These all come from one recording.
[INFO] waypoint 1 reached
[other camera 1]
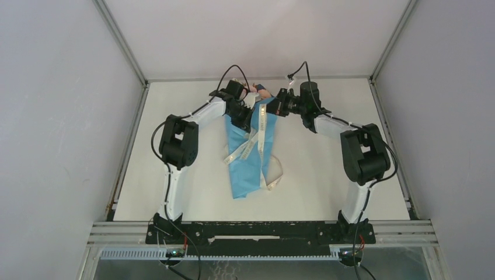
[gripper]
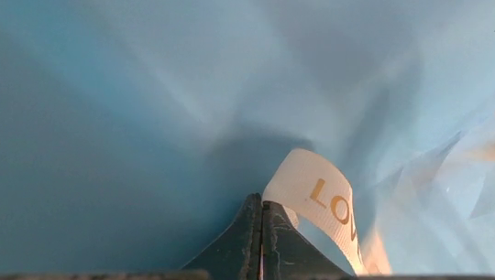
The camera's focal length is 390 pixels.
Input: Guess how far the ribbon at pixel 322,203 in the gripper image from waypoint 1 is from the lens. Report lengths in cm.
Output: 14
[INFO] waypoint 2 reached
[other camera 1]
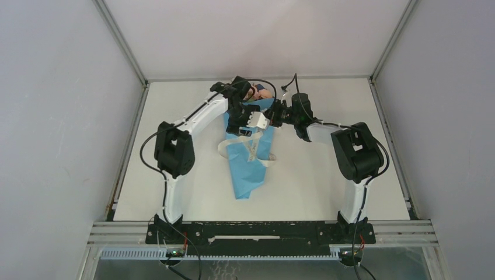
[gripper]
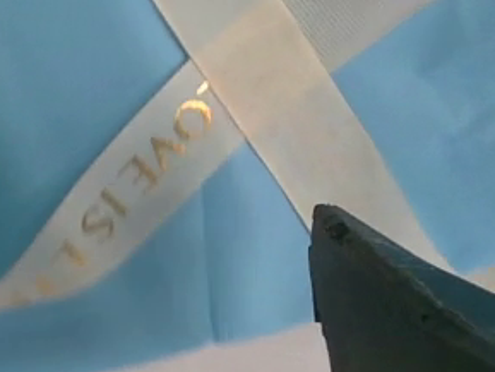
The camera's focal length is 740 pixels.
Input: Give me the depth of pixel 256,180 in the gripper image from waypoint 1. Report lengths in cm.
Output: 16
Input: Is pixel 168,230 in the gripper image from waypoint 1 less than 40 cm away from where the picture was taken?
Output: yes
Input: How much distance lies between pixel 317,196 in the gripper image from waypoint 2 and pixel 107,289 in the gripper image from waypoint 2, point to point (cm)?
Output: 6
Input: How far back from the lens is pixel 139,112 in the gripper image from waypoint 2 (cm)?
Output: 17
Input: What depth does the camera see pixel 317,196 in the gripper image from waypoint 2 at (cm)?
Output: 18
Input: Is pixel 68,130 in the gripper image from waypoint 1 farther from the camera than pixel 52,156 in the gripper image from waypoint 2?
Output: no
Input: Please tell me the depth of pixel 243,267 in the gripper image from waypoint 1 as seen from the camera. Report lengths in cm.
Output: 8
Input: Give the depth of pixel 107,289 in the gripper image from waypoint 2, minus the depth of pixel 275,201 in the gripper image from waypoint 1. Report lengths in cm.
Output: 6
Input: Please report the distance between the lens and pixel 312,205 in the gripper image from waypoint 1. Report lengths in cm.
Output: 13
